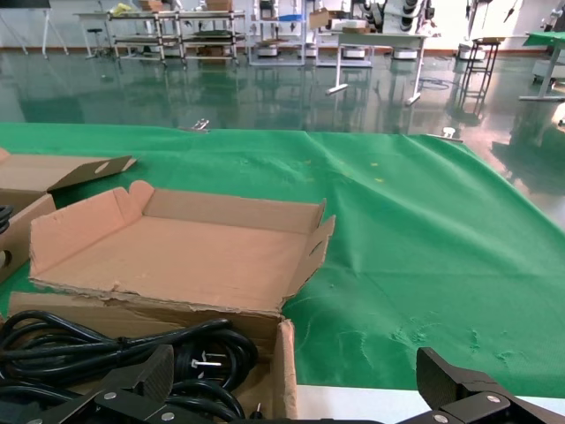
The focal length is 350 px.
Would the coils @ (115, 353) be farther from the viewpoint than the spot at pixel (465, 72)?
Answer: No.
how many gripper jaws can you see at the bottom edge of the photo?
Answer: two jaws
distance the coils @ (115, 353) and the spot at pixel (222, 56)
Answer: Approx. 5.14 m.
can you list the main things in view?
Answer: cardboard boxes, black cables, green cloth, gripper jaws, tables, shelves, shiny floor
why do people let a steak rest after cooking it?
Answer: resting lets the juices settle so the meat stays moist when you cut it.
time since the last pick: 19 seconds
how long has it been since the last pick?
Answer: it's been 19 seconds since the last pick.
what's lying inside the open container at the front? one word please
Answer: cables
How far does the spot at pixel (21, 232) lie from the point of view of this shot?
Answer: Approx. 0.36 m.
